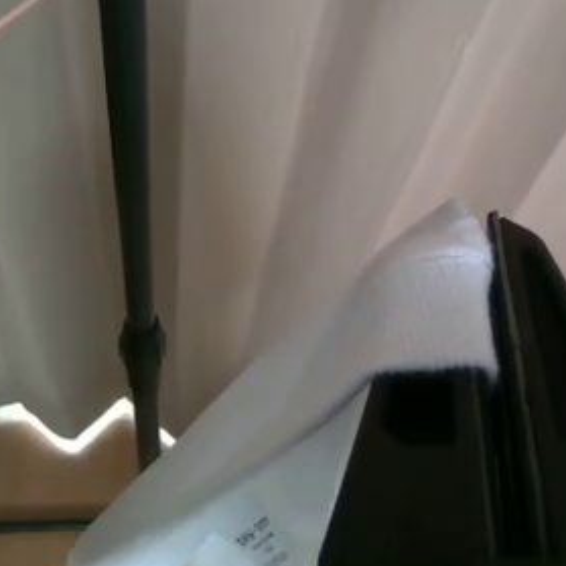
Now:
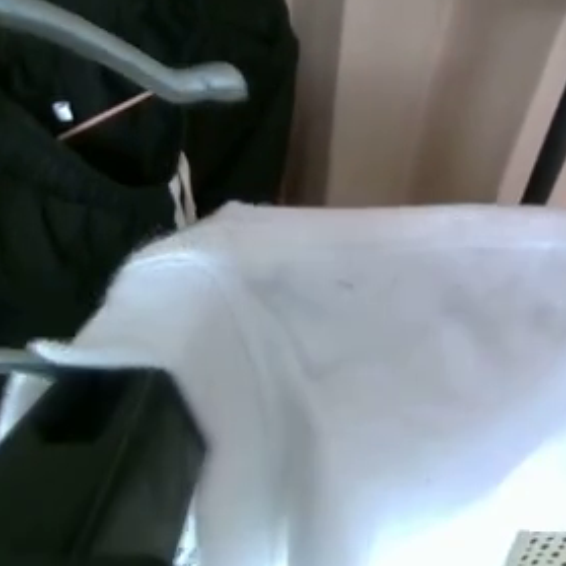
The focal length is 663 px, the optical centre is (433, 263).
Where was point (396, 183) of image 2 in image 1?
[58, 106]
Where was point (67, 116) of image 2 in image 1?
out of view
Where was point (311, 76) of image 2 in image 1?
out of view
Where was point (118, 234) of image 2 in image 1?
out of view
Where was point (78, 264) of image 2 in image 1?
out of view
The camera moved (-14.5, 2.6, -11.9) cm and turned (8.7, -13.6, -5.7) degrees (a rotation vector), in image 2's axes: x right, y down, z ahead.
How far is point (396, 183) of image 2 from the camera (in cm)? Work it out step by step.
Match in image 1: (58, 106)
Lens distortion: too large to triangulate
Depth ~ 83.8 cm
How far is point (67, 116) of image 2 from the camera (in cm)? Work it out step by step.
Match in image 1: out of view, so can't triangulate
Depth ~ 49.6 cm
